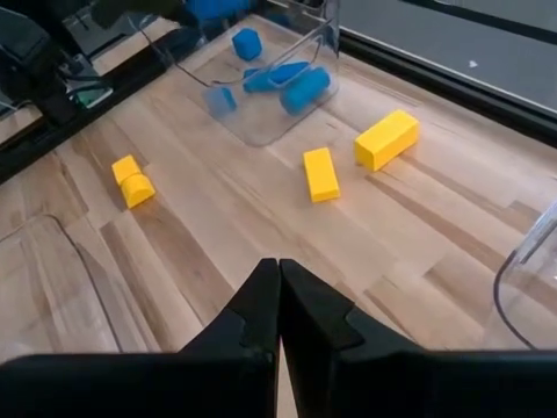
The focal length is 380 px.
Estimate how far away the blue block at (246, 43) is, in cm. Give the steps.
Actual size ≈ 4.6 cm
Edges: (242, 29), (252, 59)
Size in the image = √((252 - 242)² + (59 - 29)²) = 32 px
Distance from the camera = focal length × actual size / size in the image = 380 × 4.6 / 32 = 54.6 cm
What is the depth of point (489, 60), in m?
1.596
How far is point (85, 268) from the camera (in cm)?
44.0
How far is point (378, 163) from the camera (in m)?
0.391
